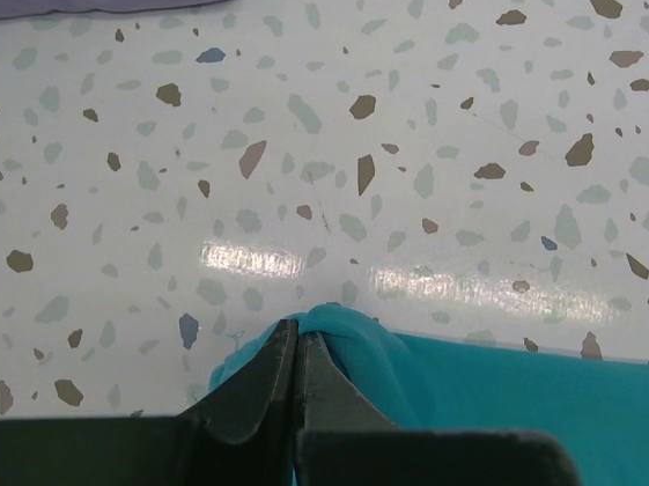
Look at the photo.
est. distance the spot at (x=403, y=151) to the spot at (x=576, y=359) (centimetres) = 16.2
measured depth of the spot at (x=403, y=151) (centimetres) = 29.0
the spot at (x=264, y=23)–the spot at (x=362, y=245) distance (centimetres) = 16.7
